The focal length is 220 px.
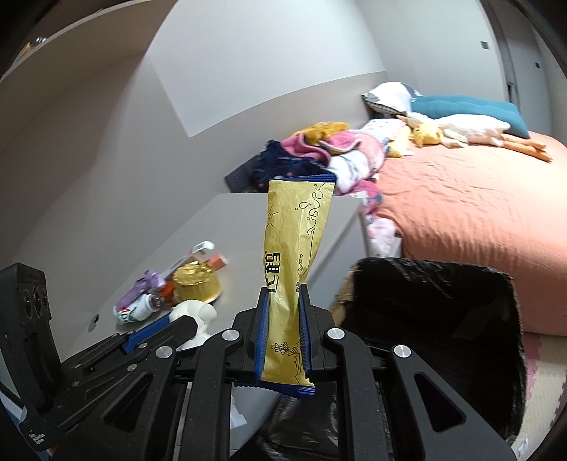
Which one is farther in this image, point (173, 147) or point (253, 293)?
point (173, 147)

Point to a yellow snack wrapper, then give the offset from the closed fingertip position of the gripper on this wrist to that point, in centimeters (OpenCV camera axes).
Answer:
[296, 241], offset (0.5, -3.5, -1.7)

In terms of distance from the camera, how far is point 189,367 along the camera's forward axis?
6.0 centimetres

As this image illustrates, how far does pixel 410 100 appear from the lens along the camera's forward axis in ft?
4.272

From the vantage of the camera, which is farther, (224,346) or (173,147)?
(173,147)

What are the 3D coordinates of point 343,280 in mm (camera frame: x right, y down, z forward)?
(106, 74, 374)

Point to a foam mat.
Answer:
(542, 387)

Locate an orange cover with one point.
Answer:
(471, 213)

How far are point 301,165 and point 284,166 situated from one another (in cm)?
6.4

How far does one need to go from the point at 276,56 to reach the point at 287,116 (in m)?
0.321

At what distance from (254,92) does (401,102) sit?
127.6 centimetres

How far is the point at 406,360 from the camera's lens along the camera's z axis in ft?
0.185

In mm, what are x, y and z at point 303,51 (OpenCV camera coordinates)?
(106, -1012, 850)

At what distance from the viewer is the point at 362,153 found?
0.800 m

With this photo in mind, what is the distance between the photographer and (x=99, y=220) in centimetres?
42.8

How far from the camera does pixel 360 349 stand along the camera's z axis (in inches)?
2.65

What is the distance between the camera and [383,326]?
1.380ft

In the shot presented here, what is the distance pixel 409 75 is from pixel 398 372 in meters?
2.910

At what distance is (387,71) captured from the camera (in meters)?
1.807

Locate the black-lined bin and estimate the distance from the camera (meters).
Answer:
(436, 312), 0.332 meters

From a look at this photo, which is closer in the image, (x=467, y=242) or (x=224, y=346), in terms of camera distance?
(x=224, y=346)
